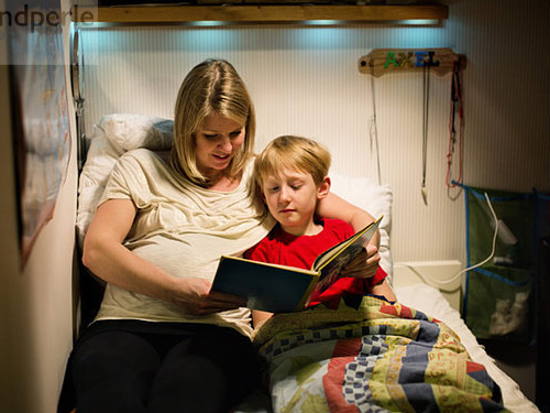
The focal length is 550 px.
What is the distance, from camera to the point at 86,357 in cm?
132

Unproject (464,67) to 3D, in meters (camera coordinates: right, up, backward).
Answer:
(0.78, 0.57, -2.26)

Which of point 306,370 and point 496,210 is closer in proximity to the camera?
point 306,370

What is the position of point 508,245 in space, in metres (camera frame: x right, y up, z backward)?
(0.98, -0.16, -2.32)

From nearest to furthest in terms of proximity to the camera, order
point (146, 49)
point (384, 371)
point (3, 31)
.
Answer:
point (3, 31) → point (384, 371) → point (146, 49)

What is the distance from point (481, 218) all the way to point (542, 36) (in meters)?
0.78

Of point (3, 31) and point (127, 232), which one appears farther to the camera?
point (127, 232)

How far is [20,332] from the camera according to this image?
3.46 feet

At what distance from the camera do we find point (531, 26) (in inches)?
89.1

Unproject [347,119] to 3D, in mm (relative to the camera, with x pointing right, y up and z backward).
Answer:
(294, 355, -2245)

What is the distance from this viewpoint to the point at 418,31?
2.23 m

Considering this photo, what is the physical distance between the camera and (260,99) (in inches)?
86.0

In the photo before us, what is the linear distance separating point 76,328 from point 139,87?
0.95 m

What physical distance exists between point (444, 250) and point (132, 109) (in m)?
1.43

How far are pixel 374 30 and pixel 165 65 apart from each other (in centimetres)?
84

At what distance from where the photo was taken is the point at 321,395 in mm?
1207

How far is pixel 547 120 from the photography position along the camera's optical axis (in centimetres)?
233

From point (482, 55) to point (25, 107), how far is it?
1.85 m

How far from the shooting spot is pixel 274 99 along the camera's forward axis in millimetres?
2191

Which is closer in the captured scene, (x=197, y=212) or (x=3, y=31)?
(x=3, y=31)

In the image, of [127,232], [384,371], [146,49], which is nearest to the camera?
[384,371]

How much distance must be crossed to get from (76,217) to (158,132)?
0.40 m

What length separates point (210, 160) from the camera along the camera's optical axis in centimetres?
168
